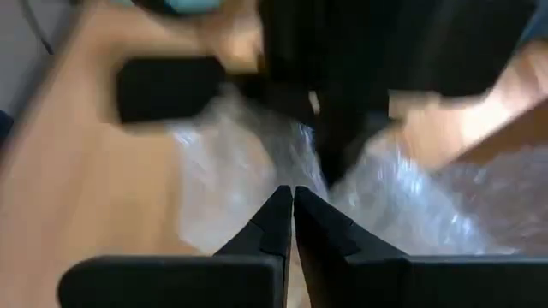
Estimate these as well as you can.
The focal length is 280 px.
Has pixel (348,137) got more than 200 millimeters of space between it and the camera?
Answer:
No.
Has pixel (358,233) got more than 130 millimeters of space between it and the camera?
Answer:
No.
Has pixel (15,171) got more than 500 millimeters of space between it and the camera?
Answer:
No.
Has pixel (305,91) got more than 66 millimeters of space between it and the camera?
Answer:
Yes.
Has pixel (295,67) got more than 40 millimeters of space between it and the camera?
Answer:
Yes.
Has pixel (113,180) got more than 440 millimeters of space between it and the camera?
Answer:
No.
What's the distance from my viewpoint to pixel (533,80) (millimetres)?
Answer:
287 millimeters.
